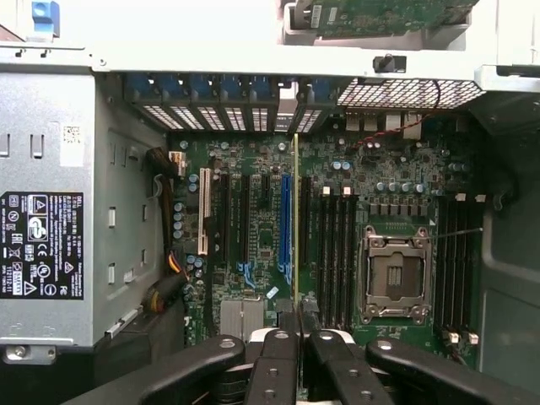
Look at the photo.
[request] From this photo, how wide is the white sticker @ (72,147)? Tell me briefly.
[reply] About 1.3 cm, judging by the image.
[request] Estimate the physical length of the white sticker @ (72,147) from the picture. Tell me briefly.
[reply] About 2.4 cm.
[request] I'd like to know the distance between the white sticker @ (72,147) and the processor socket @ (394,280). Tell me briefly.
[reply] Around 30.7 cm.
